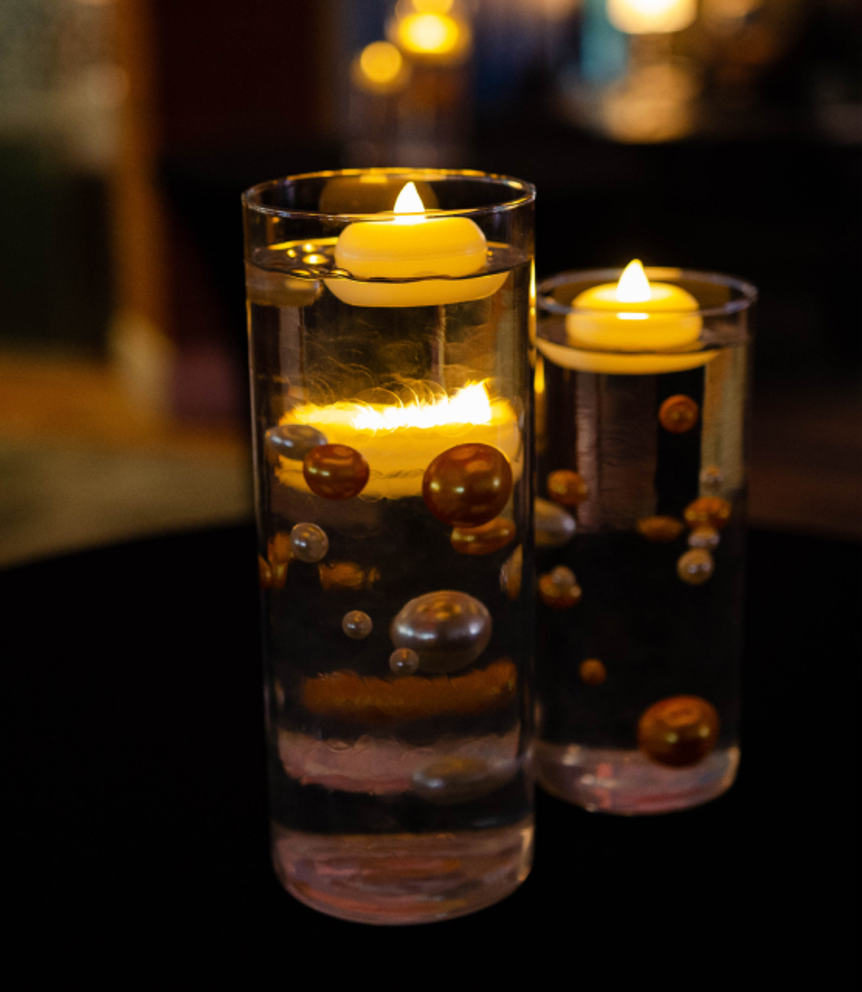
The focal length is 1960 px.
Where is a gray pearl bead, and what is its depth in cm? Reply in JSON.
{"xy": [442, 630], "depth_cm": 61.0}
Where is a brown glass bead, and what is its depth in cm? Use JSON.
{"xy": [467, 485], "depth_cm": 60.8}
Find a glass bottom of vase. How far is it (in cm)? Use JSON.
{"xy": [403, 873], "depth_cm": 63.0}
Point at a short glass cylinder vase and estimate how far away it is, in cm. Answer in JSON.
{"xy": [393, 535], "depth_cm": 61.4}
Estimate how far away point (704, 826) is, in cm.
68.5
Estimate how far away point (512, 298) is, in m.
0.615
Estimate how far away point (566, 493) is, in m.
0.695
